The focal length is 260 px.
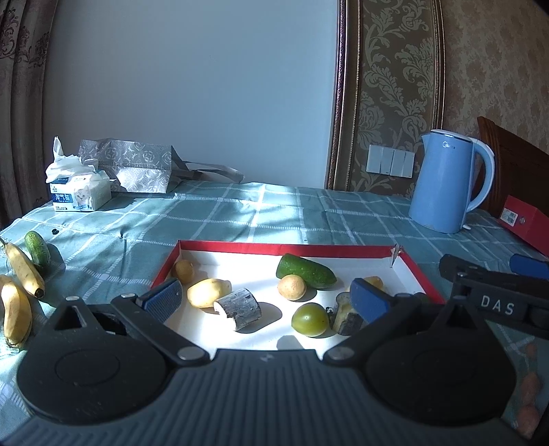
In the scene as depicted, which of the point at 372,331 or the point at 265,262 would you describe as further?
the point at 265,262

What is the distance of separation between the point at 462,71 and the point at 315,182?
2.571 feet

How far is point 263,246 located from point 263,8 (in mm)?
792

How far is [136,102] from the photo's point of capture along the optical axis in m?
0.789

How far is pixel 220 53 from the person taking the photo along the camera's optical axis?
2.358 feet

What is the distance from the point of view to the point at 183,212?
502 mm

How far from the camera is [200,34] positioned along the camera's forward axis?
696 millimetres

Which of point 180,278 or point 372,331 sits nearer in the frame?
point 372,331

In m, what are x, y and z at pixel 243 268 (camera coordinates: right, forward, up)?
(-0.031, 0.331, -0.067)

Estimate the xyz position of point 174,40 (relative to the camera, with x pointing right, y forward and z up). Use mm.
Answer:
(-328, 707, 628)

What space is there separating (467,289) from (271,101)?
2.481 feet

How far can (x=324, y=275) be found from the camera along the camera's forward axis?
0.292 m

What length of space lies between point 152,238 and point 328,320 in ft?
0.992

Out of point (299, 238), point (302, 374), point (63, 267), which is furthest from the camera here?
point (299, 238)

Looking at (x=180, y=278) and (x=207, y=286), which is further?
(x=180, y=278)

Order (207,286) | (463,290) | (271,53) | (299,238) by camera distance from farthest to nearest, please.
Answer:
(271,53) > (299,238) > (207,286) > (463,290)

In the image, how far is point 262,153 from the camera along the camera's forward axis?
802 mm

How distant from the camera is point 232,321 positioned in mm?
217

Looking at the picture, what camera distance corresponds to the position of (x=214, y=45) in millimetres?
710

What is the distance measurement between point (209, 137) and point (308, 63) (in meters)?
0.402

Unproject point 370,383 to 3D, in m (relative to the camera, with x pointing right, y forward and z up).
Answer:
(0.024, 0.047, -0.039)

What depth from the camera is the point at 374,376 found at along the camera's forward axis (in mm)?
48

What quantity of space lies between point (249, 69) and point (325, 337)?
0.783 meters
